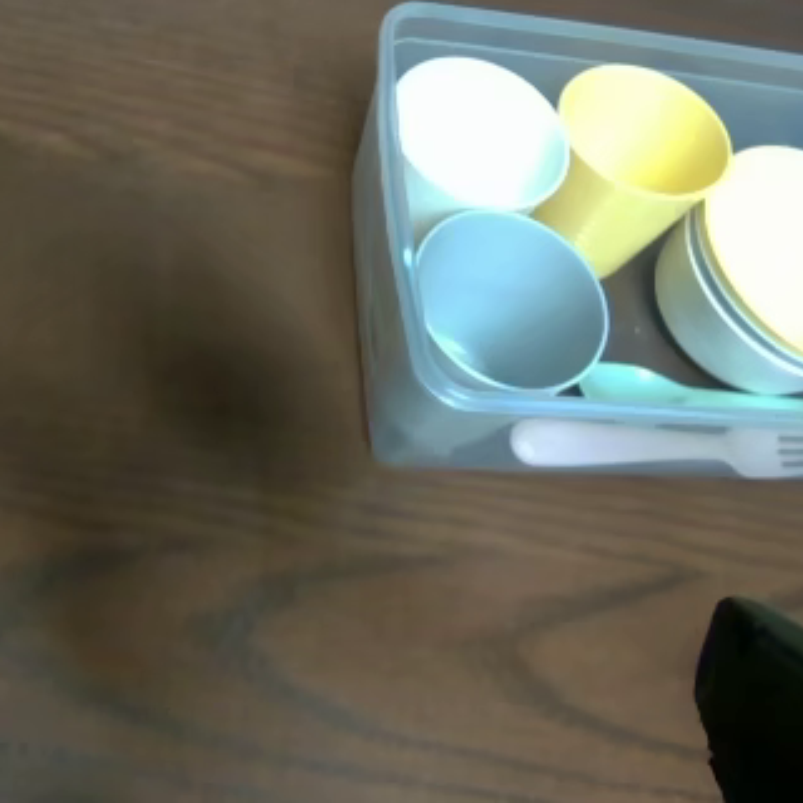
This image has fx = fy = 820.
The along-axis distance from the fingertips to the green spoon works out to 269 millimetres.
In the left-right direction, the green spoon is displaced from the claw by 159 millimetres to the right.
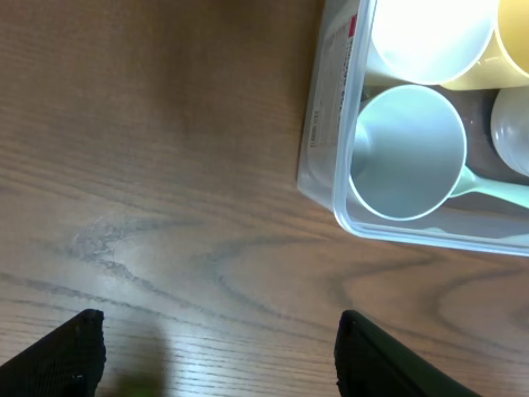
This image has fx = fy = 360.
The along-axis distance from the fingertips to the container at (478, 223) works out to 202 millimetres.
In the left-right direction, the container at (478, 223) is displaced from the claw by 229 millimetres to the right.
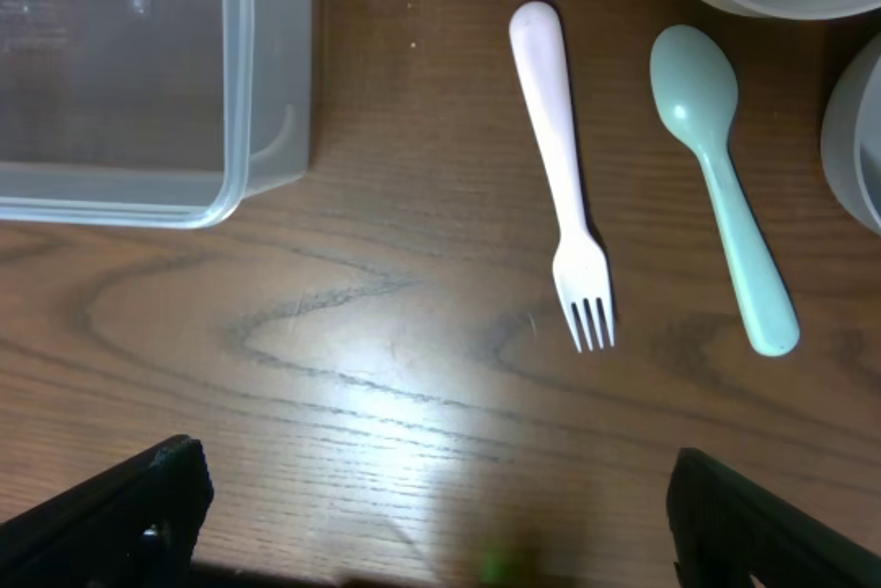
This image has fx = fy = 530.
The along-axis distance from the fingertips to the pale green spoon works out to 173 millimetres.
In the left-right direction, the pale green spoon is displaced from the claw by 110 millimetres to the right.
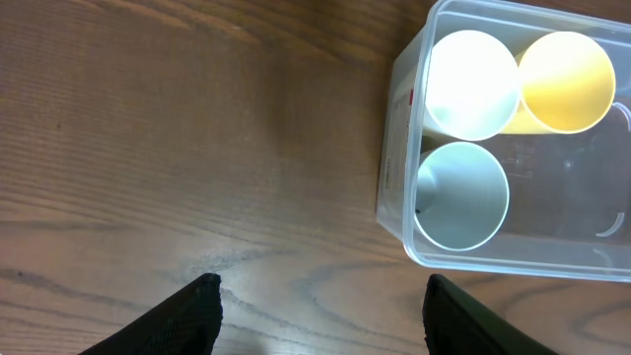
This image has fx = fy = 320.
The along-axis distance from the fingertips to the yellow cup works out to 192 millimetres.
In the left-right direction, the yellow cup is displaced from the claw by 196 millimetres to the right.
